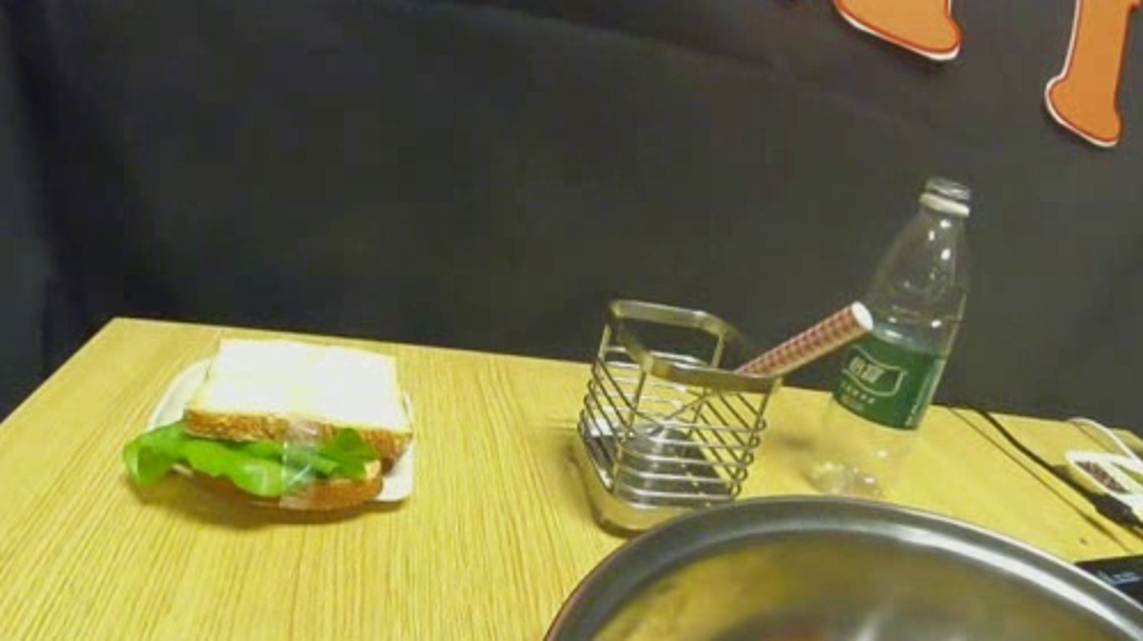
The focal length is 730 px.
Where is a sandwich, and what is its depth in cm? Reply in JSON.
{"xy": [292, 429], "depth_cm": 30.3}
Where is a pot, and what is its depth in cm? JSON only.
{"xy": [812, 578], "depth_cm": 24.8}
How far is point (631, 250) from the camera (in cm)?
60.1
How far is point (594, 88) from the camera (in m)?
0.529
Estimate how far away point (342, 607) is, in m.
0.263
